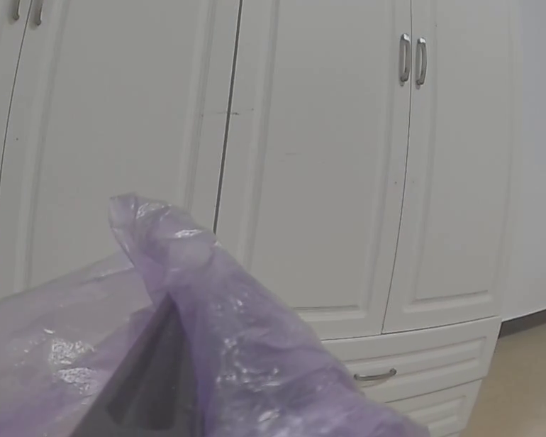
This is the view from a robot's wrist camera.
> I want to know how far the spot at pixel (32, 113) is from the camera. Use inches. Answer in JSON.
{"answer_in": 21.1}
> How far is the spot at pixel (342, 41) from where the picture was taken in inches? Answer in JSON.
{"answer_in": 27.1}
> Estimate how far from the lens the spot at pixel (512, 189) is. Use inches. Answer in JSON.
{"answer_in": 36.0}
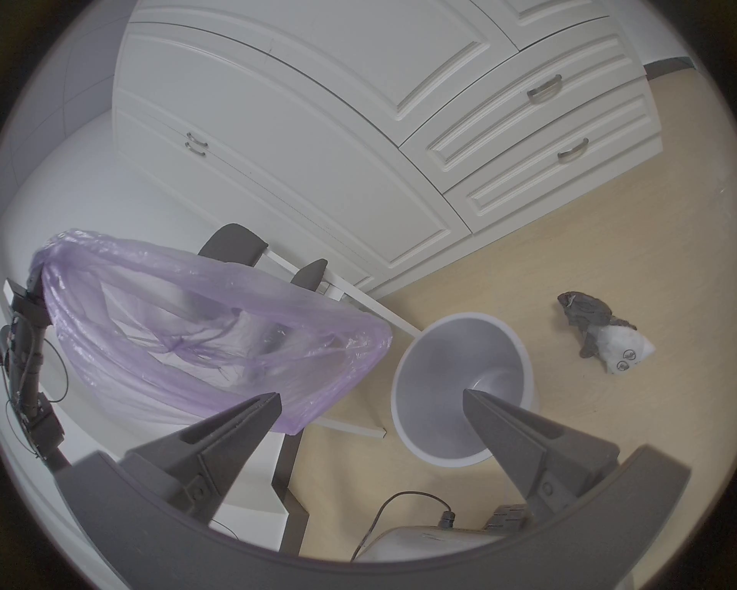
> I want to know how far the spot at pixel (389, 206) is from the camera. Use inches. Answer in JSON.
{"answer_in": 23.6}
> How far is the spot at pixel (526, 325) from where the picture was taken in inches? Answer in JSON.
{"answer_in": 16.0}
> Estimate how far from the lens the spot at pixel (380, 420) is. Use inches. Answer in JSON.
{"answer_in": 23.8}
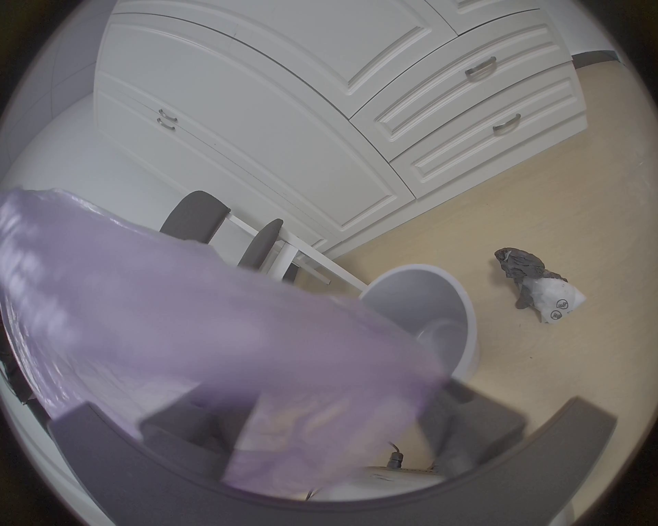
> I want to know how far the spot at pixel (221, 250) is from the camera. Use inches. Answer in JSON.
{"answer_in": 40.5}
> How far is the spot at pixel (356, 165) from where the picture was taken in inches? Answer in JSON.
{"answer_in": 21.5}
> Estimate how far from the lens the spot at pixel (236, 120) is. Use inches. Answer in JSON.
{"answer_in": 17.8}
